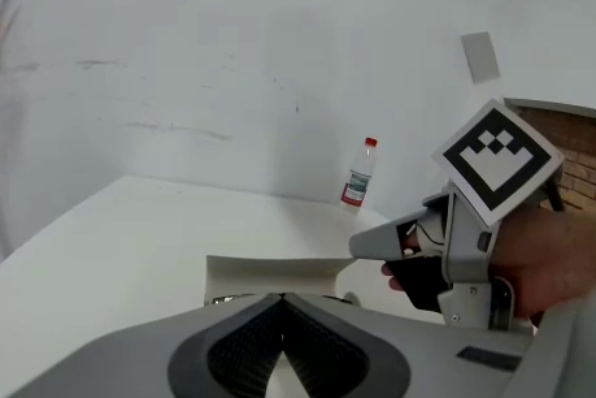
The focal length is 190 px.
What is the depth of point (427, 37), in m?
0.545
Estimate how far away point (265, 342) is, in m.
0.081
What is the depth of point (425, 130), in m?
0.658
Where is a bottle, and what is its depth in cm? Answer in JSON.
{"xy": [362, 165], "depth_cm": 51.3}
